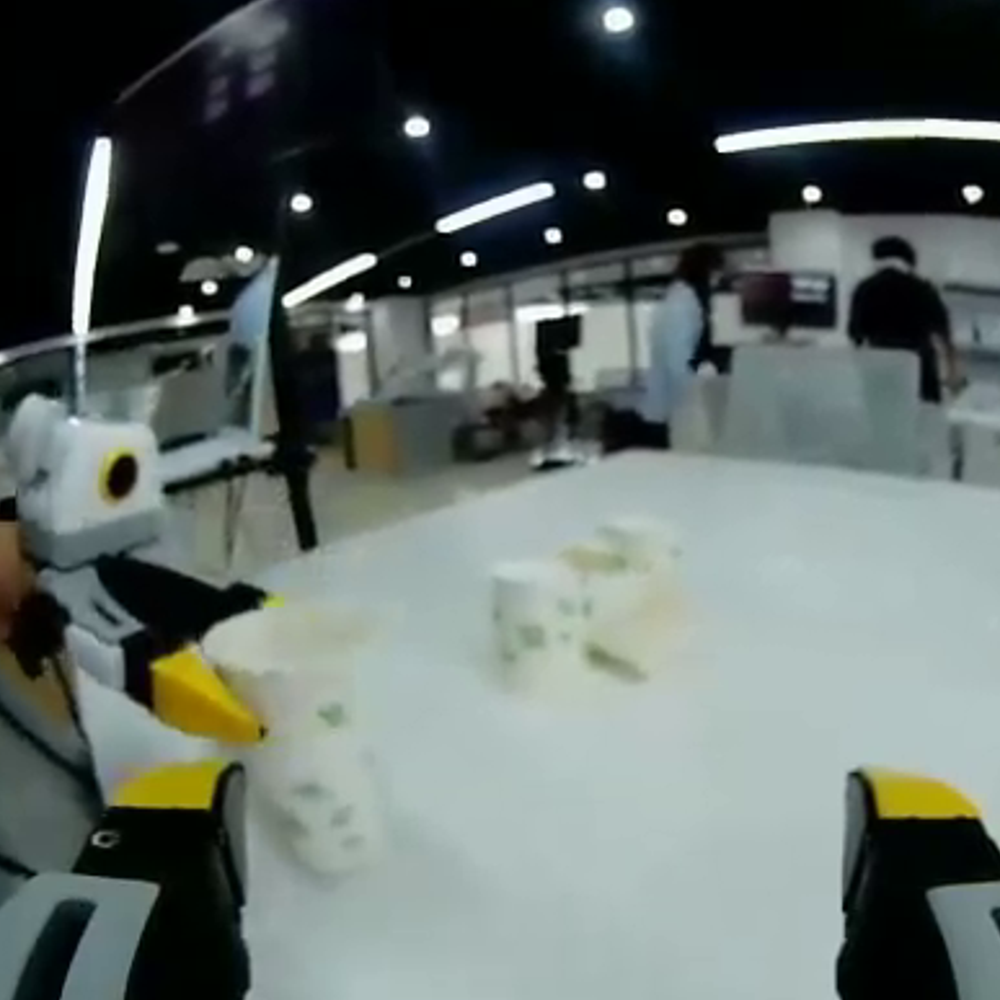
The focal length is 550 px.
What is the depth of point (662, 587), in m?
0.396
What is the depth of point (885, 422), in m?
0.941
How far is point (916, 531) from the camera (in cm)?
60.3
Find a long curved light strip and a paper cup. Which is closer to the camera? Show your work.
Long curved light strip: pixel (854, 130), depth ≈ 230.9 cm
Paper cup: pixel (538, 595), depth ≈ 33.8 cm
Compare the depths: 33.8 < 230.9
Closer: paper cup
